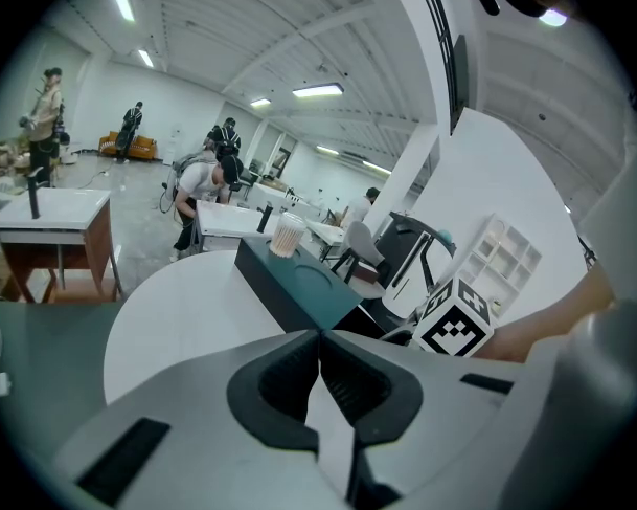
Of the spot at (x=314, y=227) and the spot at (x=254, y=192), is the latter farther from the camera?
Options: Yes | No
Yes
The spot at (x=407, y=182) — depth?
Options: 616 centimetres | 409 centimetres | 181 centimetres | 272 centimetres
181 centimetres
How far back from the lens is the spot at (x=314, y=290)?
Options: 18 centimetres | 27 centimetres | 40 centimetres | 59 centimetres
27 centimetres
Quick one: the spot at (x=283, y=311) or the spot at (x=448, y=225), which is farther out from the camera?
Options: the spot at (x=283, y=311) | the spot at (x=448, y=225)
the spot at (x=448, y=225)
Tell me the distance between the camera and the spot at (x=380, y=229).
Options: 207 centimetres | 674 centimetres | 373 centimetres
207 centimetres
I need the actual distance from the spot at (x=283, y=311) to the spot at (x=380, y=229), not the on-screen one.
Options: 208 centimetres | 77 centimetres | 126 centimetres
208 centimetres
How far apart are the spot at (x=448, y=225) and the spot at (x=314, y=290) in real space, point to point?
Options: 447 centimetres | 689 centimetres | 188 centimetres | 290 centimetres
290 centimetres
